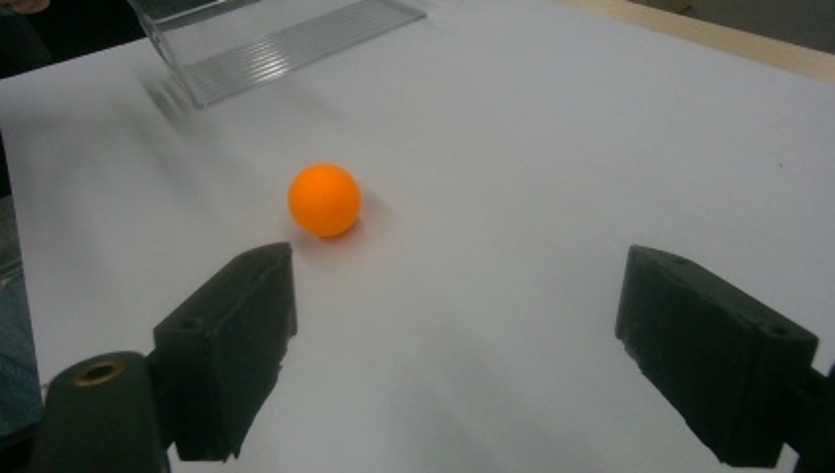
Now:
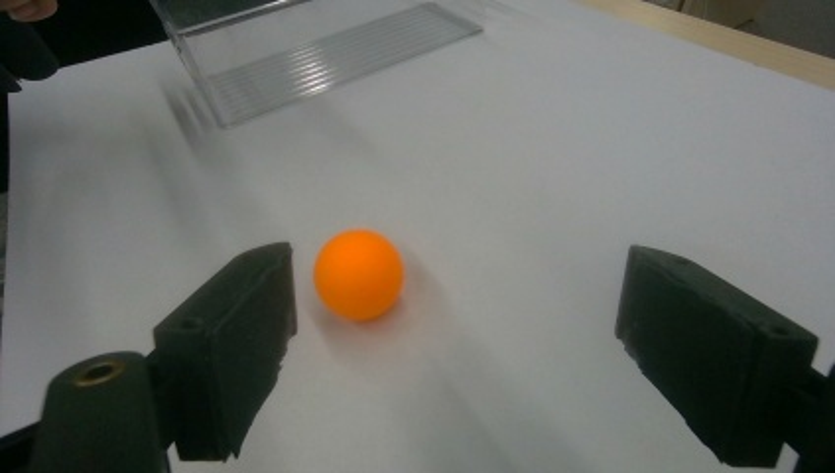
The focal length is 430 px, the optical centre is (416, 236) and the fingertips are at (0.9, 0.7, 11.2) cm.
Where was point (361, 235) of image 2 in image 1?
[327, 167]
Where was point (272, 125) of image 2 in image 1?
[245, 103]
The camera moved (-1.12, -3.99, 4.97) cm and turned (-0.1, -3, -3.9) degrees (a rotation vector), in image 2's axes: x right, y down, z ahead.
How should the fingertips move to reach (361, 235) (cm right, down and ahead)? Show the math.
Match in image 1: (327, 167)
Lens distortion: small
With the camera's turn undone = (327, 167) rotated by (0.1, 3, 3.9) degrees = (355, 162)
Parallax in y = 162 - 235 = -73 px
Pixels from centre = 162 - 236 = -74 px
Depth = (focal length * move down - pixels from centre * move ahead) / parallax = (430 * (-3.99) - (-74) * 4.97) / (-73) = (-1715.7 - (-367.78)) / (-73) = -1347.92 / (-73) = 18.5 cm
Right of the camera = (x - centre x) * depth / focal length = (361 - 416) * 18.5 / 430 = -2.4 cm
Down from the camera = (y - centre y) * depth / focal length = (235 - 236) * 18.5 / 430 = 0.0 cm
From the fingertips = (right, down, depth) - fingertips = (-2.4, 0.0, 18.5) - (0.9, 0.7, 11.2) = (-3.3, -0.7, 7.3) cm
Between the fingers? no
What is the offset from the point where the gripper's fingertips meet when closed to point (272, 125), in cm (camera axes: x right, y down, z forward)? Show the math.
Match in image 1: (245, 103)
Lens distortion: small
With the camera's turn undone = (245, 103) rotated by (0.1, 3, 3.9) degrees = (280, 94)
Parallax in y = 94 - 125 = -31 px
Pixels from centre = 94 - 236 = -142 px
Depth = (focal length * move down - pixels from centre * move ahead) / parallax = (430 * (-3.99) - (-142) * 4.97) / (-31) = (-1715.7 - (-705.74)) / (-31) = -1009.96 / (-31) = 32.6 cm
Right of the camera = (x - centre x) * depth / focal length = (272 - 416) * 32.6 / 430 = -10.9 cm
Down from the camera = (y - centre y) * depth / focal length = (125 - 236) * 32.6 / 430 = -8.4 cm
From the fingertips = (right, down, depth) - fingertips = (-10.9, -8.4, 32.6) - (0.9, 0.7, 11.2) = (-11.8, -9.1, 21.4) cm
Between the fingers? no
